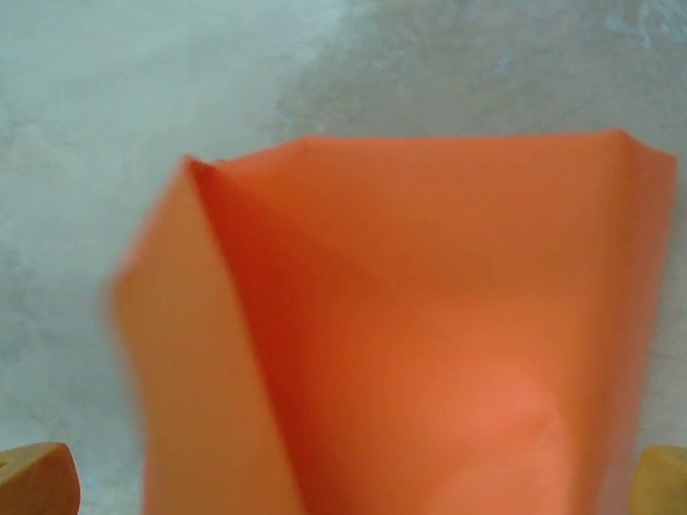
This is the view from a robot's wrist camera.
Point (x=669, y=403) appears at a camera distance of 6.4in.
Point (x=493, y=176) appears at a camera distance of 5.1in.
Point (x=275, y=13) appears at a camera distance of 10.5in.
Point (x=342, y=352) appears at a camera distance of 5.9in.
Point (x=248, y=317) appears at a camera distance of 6.4in.
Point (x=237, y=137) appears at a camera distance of 11.0in.
